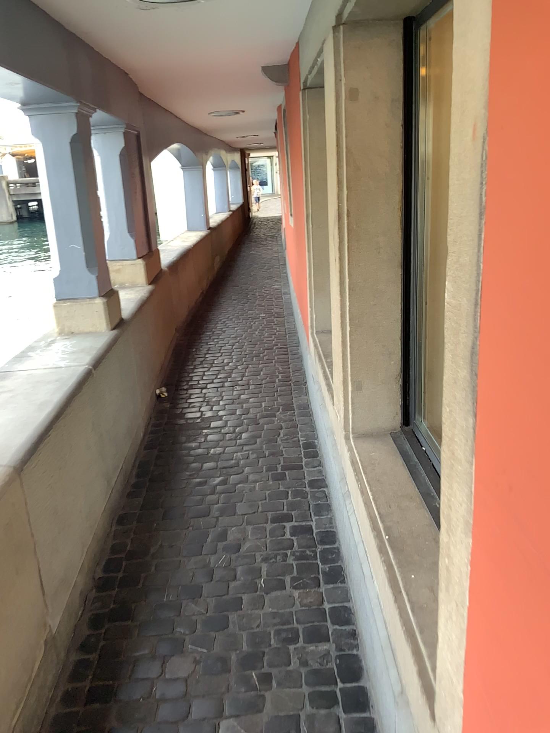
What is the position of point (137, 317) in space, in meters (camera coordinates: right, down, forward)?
(-0.91, -0.27, 4.09)

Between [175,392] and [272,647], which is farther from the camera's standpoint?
[175,392]

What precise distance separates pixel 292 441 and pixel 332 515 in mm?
996

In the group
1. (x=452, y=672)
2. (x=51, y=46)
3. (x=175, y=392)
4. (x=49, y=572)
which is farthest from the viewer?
(x=175, y=392)

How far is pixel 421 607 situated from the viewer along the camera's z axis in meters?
1.38

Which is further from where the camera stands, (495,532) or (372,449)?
(372,449)

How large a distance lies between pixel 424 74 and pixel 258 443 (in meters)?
2.12

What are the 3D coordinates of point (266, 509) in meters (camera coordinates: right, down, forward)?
(-0.03, 0.68, 2.75)

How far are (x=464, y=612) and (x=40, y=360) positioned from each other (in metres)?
2.31

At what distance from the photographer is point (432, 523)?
5.40 ft

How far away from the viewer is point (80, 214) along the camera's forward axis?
10.3 ft

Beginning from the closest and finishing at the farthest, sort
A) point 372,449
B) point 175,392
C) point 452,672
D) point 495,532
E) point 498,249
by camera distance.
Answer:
point 498,249, point 495,532, point 452,672, point 372,449, point 175,392

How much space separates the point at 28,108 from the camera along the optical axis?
2.86 m

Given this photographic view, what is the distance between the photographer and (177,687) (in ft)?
6.01

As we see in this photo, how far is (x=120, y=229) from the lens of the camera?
461cm

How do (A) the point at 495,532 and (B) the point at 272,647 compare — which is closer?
(A) the point at 495,532

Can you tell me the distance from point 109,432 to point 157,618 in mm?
981

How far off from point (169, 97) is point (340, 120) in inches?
137

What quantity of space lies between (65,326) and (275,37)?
184 cm

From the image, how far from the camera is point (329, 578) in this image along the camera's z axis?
227cm

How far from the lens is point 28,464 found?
72.6 inches

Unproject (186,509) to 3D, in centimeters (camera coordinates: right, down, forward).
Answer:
(-40, 69, 280)

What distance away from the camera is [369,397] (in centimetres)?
220
